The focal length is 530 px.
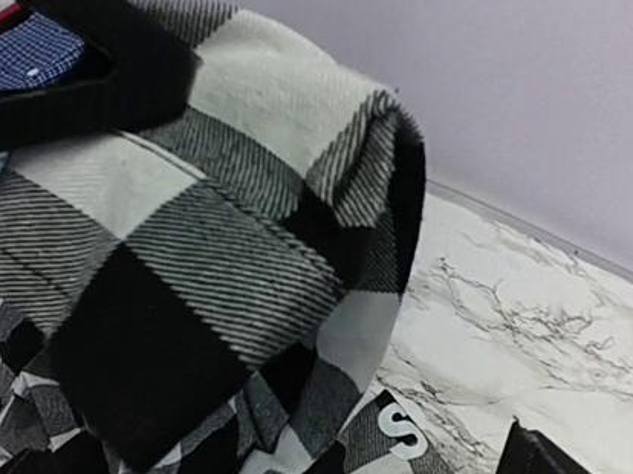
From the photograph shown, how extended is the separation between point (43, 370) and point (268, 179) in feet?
0.969

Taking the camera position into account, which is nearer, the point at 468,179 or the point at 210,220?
the point at 210,220

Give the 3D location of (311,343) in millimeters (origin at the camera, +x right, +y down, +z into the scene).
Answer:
(-1, 30, 145)

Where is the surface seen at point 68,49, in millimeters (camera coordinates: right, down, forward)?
(-265, -202, 498)

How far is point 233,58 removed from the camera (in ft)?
0.322

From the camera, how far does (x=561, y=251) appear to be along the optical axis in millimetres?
467

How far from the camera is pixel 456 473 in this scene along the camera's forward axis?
328mm

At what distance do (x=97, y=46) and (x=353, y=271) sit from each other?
63 millimetres

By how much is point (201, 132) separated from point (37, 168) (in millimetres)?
33

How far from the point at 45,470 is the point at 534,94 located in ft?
1.426

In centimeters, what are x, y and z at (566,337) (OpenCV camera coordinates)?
(21.0, 8.4, 40.5)

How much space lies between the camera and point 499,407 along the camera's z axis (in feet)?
1.188

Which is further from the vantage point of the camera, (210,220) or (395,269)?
(395,269)

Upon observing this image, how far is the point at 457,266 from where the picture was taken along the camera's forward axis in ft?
1.462

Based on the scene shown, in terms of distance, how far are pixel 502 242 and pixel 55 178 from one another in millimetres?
438

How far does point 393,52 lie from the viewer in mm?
451

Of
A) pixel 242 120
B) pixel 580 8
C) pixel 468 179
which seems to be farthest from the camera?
pixel 468 179

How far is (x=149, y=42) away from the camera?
0.301ft

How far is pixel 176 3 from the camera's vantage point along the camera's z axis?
0.098 m

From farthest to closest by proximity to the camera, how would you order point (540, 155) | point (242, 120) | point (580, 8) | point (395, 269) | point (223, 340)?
1. point (540, 155)
2. point (580, 8)
3. point (395, 269)
4. point (242, 120)
5. point (223, 340)

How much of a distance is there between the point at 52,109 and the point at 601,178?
45.9 cm

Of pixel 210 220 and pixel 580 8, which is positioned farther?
pixel 580 8

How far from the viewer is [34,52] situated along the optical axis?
0.497m
